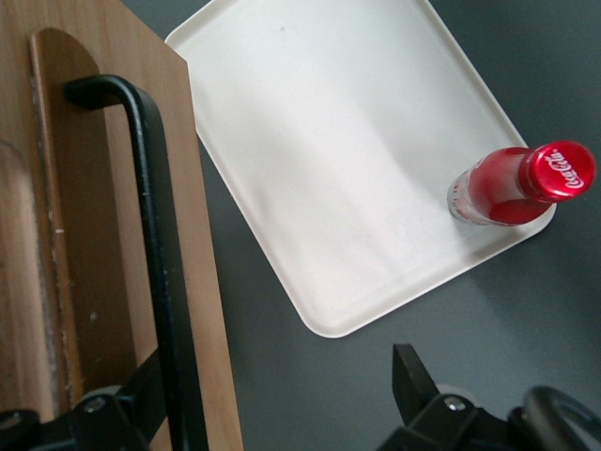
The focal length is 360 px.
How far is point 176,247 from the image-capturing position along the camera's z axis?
0.414ft

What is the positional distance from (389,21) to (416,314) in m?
0.299

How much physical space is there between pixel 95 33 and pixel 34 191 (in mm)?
79

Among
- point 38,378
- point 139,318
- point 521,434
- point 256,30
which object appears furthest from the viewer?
point 256,30

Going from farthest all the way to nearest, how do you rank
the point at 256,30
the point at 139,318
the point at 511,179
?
the point at 256,30 → the point at 511,179 → the point at 139,318

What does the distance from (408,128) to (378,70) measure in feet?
0.220

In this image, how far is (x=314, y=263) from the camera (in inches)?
15.13

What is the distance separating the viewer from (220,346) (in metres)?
0.204

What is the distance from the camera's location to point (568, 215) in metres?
0.334

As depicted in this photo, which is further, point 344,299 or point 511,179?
point 344,299

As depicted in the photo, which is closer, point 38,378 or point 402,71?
point 38,378

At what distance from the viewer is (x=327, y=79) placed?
0.379 metres

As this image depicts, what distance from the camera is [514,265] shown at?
344 mm

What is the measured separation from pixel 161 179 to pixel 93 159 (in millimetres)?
38

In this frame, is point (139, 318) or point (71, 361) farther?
point (139, 318)

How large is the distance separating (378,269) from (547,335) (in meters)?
0.168

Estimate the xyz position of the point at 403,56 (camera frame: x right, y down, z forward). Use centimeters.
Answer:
(9.9, -17.0, 36.2)

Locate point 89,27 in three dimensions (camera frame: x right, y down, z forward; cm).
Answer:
(-8.9, -8.2, 14.9)

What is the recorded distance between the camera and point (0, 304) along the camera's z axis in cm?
11.2

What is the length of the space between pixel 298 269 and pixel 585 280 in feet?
0.895

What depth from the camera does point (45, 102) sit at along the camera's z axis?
12.2 cm

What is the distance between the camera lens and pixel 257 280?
0.400 m

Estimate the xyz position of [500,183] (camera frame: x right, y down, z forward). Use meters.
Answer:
(0.121, -0.026, 0.221)
